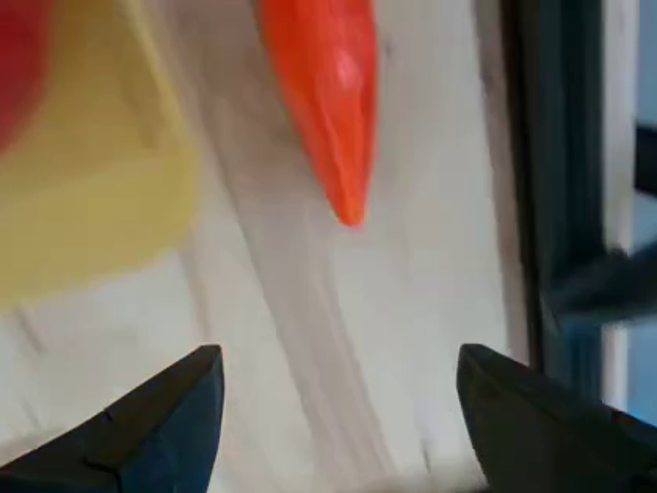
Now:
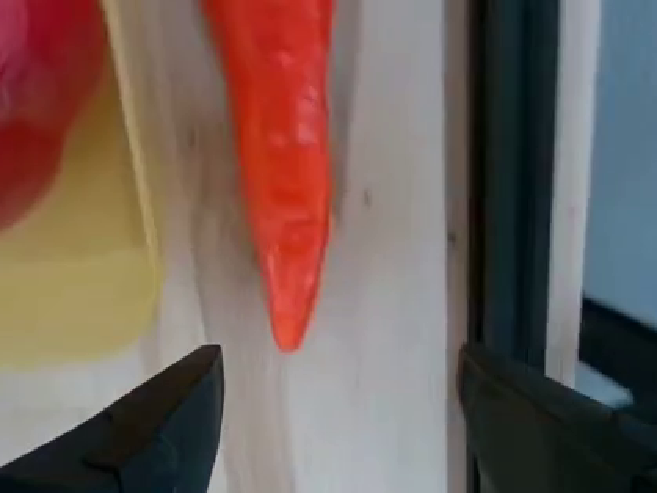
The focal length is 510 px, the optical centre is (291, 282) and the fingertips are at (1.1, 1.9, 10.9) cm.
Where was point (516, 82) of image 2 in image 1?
out of view
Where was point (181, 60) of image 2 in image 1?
out of view
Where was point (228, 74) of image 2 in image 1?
out of view
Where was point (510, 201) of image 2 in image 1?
[553, 22]
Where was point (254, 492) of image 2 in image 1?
[318, 372]
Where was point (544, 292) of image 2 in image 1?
[597, 129]
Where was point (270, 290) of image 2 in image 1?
[325, 166]
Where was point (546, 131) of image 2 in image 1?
out of view
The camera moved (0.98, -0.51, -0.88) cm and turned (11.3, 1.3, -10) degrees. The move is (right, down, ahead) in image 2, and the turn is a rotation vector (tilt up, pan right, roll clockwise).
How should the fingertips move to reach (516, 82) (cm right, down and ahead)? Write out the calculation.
Same point in image 1: out of view, so can't triangulate
Estimated depth ≈ 15.8 cm
Right of the camera = (x - centre x) × depth / focal length = (516 - 291) × 15.8 / 510 = 7.0 cm
Down from the camera = (y - centre y) × depth / focal length = (82 - 282) × 15.8 / 510 = -6.2 cm
Offset = (right, down, depth) - fingertips = (7.0, -6.2, 15.8) - (1.1, 1.9, 10.9) = (5.9, -8.1, 4.9) cm
Is that point where the fingertips would close? no
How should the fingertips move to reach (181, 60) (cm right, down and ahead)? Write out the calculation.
Same point in image 1: out of view, so can't triangulate
Estimated depth ≈ 15.6 cm
Right of the camera = (x - centre x) × depth / focal length = (181 - 291) × 15.6 / 510 = -3.4 cm
Down from the camera = (y - centre y) × depth / focal length = (60 - 282) × 15.6 / 510 = -6.8 cm
Offset = (right, down, depth) - fingertips = (-3.4, -6.8, 15.6) - (1.1, 1.9, 10.9) = (-4.5, -8.7, 4.7) cm
Is that point where the fingertips would close? no
